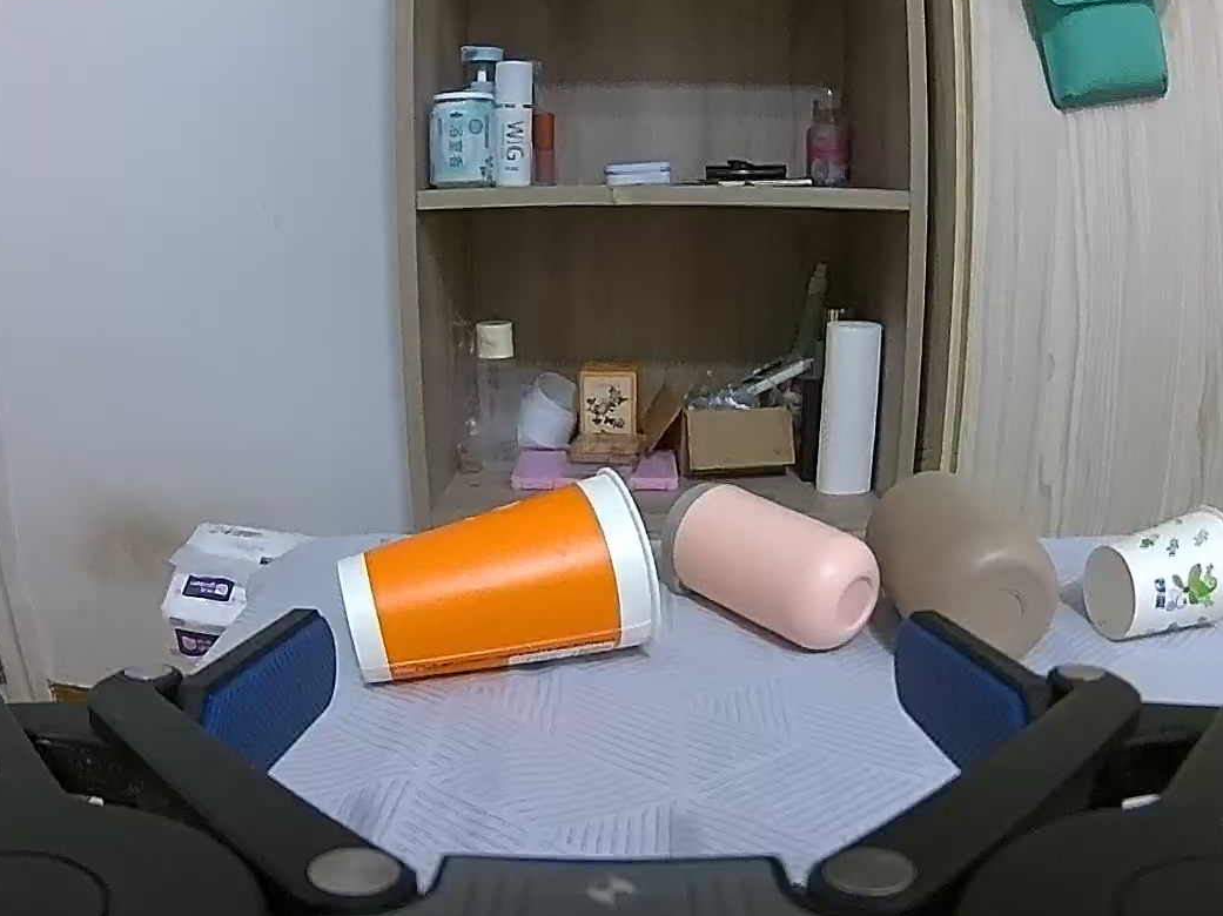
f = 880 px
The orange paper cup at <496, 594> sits 382 mm from the camera.
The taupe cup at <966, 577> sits 374 mm from the camera.
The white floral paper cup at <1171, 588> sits 391 mm from the camera.
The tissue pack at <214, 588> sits 967 mm from the camera.
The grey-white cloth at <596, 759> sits 341 mm from the camera.
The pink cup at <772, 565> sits 428 mm from the camera.
